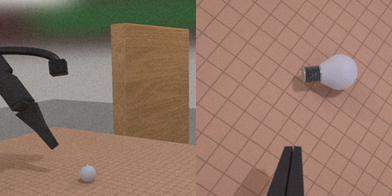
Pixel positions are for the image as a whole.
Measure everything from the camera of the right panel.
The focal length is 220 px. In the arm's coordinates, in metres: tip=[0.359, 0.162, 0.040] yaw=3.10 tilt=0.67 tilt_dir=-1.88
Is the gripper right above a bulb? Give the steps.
Bulb: at (332, 72)
Where the gripper would land if it went straight down: (286, 149)
Error right in the picture ≈ 0.028 m
Error up in the picture ≈ 0.052 m
Picture right, in the arm's axes = (cos(yaw), sin(yaw)) = (cos(3.10), sin(3.10)) = (-0.999, 0.042)
Picture up, in the arm's axes = (-sin(yaw), cos(yaw)) = (-0.042, -0.999)
Move = error right · picture right + error up · picture up = 0.028 · (-0.999, 0.042) + 0.052 · (-0.042, -0.999) = (-0.030, -0.051) m
Target = tip + move = (0.359, 0.162) + (-0.030, -0.051) = (0.329, 0.111) m
Distance to move = √((-0.030)² + (-0.051)²) = 0.059 m
Lined up (within 0.02 m)? 0.059 ≥ 0.02, so no
